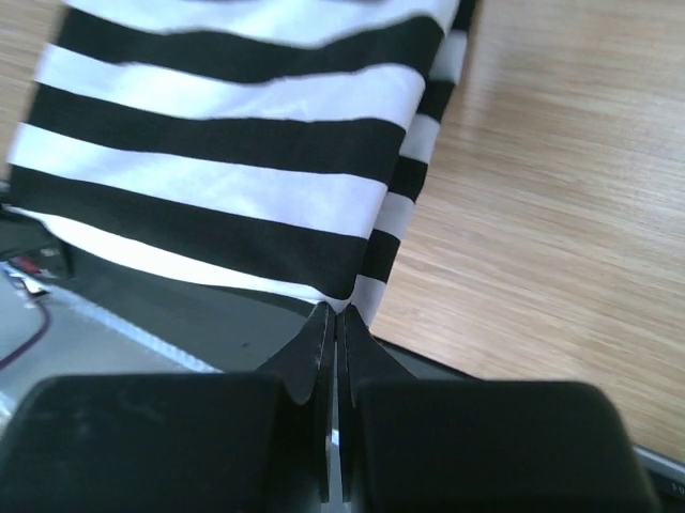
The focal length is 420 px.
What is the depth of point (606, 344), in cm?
21.3
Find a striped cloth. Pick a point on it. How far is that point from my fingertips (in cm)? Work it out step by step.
Where the fingertips would meet: pixel (336, 306), depth: about 14.9 cm
Striped cloth: pixel (237, 143), depth: about 16.3 cm
Ahead = object depth - fingertip depth = 16.3 - 14.9 = 1.4 cm
Right of the fingertips: about -3.9 cm
Down from the fingertips: about -6.2 cm
Straight-line distance = sqrt(ahead^2 + right^2 + down^2) = sqrt(1.4^2 + (-3.9)^2 + (-6.2)^2) = 7.5 cm
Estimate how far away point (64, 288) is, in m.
0.448
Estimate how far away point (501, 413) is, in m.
0.032
